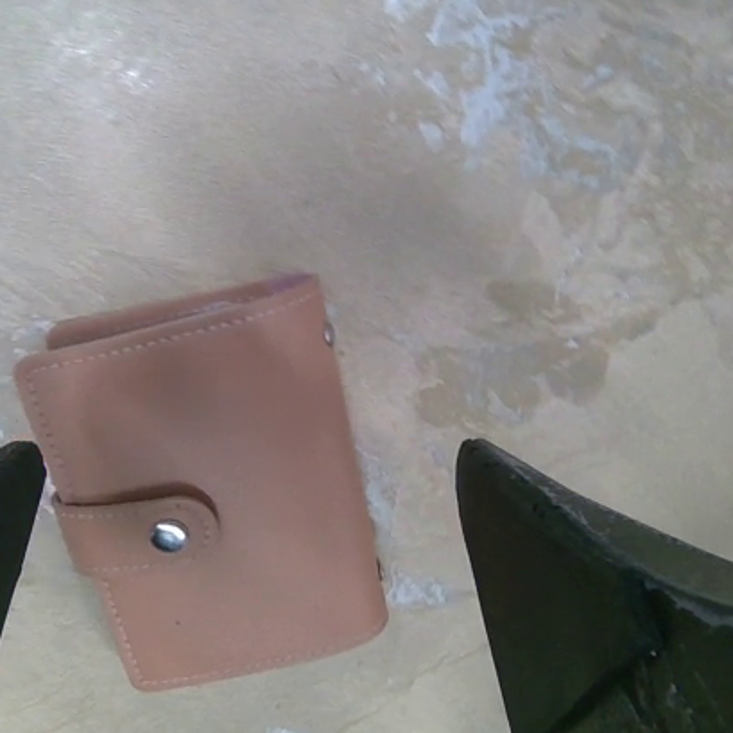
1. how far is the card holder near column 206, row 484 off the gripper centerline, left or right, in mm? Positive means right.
-12
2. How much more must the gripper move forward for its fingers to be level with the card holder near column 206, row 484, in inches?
0.4
